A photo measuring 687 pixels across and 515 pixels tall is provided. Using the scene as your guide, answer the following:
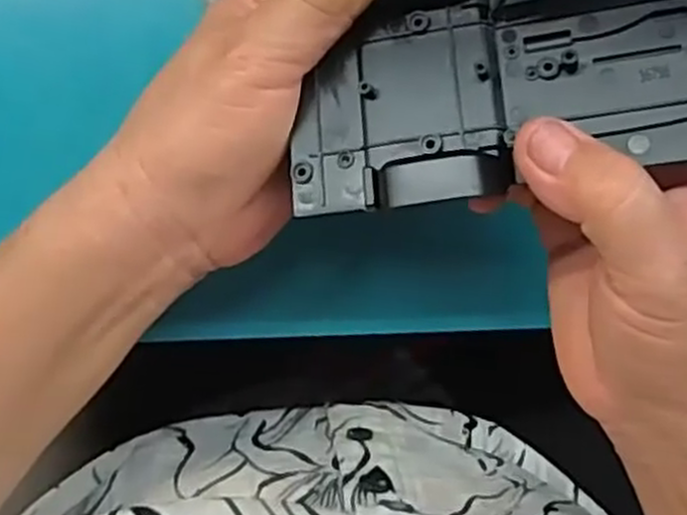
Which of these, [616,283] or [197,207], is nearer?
[616,283]

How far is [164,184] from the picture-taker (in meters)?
0.246

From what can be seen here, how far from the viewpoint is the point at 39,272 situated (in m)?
0.259

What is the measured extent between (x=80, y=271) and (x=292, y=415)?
0.191 m

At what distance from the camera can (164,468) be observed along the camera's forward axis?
14.88 inches

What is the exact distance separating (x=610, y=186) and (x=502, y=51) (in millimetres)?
59

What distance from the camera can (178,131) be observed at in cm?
24.2

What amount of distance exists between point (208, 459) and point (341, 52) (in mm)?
212

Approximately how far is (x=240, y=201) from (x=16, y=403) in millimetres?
97

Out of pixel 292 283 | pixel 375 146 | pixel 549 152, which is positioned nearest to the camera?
pixel 549 152

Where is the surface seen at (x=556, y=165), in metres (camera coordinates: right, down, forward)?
(0.059, -0.026, 0.214)

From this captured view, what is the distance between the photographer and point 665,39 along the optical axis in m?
0.221

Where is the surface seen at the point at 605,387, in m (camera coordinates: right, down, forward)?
(0.084, 0.041, 0.251)

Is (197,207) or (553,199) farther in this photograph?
(197,207)

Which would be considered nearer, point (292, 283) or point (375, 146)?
point (375, 146)

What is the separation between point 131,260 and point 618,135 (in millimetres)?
154

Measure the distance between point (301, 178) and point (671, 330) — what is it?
0.381ft

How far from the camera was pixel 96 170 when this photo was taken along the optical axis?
0.256 metres

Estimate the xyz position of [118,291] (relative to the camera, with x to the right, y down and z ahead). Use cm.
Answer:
(-7.0, 1.0, 26.6)

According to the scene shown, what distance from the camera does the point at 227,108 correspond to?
0.771 feet

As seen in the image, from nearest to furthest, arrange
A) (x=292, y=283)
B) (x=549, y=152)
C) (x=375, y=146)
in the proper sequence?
(x=549, y=152) < (x=375, y=146) < (x=292, y=283)

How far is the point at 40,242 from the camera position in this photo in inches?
10.18

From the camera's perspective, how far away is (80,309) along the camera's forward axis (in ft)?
0.865
